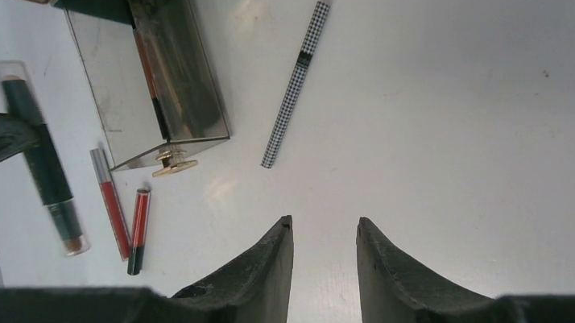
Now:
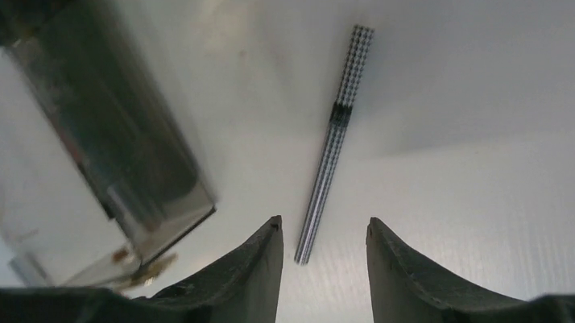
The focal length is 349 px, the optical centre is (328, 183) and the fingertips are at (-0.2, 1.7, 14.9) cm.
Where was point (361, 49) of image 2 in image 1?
[320, 17]
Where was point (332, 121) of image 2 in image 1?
[297, 63]
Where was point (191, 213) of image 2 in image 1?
[213, 138]
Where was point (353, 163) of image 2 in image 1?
[310, 96]
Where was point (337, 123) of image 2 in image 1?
[300, 65]
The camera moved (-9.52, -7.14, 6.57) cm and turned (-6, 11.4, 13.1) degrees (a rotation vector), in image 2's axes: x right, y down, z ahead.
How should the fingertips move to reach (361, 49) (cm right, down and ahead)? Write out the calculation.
In image 1: (320, 17)
Lens distortion: small
Corrected for the turn = (320, 17) rotated by (6, -11.4, -13.1) degrees = (201, -22)
Parallax in x = 201 - 361 = -160 px
Pixels from centre = 201 - 328 = -127 px
Depth = (focal length * move right - pixels from centre * move ahead) / parallax = (349 * (-9.52) - (-127) * 6.57) / (-160) = (-3322.48 - (-834.39)) / (-160) = -2488.09 / (-160) = 15.6 cm
Right of the camera = (x - centre x) * depth / focal length = (361 - 328) * 15.6 / 349 = 1.5 cm
Down from the camera = (y - centre y) * depth / focal length = (49 - 183) * 15.6 / 349 = -6.0 cm
From the fingertips = (right, down, depth) - fingertips = (1.5, -6.0, 15.6) - (-0.2, 1.7, 14.9) = (1.7, -7.7, 0.7) cm
Is that point where the fingertips would close? no
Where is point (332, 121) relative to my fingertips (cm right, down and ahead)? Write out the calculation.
In image 1: (297, 63)
Lens distortion: small
Corrected for the turn = (297, 63) rotated by (6, -11.4, -13.1) degrees = (188, 33)
Parallax in x = 188 - 332 = -144 px
Pixels from centre = 188 - 328 = -140 px
Depth = (focal length * move right - pixels from centre * move ahead) / parallax = (349 * (-9.52) - (-140) * 6.57) / (-144) = (-3322.48 - (-919.8)) / (-144) = -2402.68 / (-144) = 16.7 cm
Right of the camera = (x - centre x) * depth / focal length = (332 - 328) * 16.7 / 349 = 0.2 cm
Down from the camera = (y - centre y) * depth / focal length = (121 - 183) * 16.7 / 349 = -3.0 cm
From the fingertips = (right, down, depth) - fingertips = (0.2, -3.0, 16.7) - (-0.2, 1.7, 14.9) = (0.4, -4.7, 1.8) cm
Is that point where the fingertips would close? no
